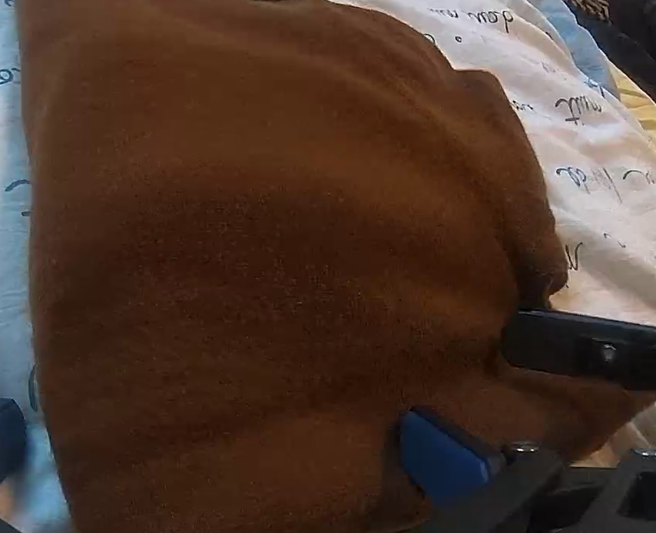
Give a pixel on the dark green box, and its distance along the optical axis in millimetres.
Not in frame
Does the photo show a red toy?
Nope
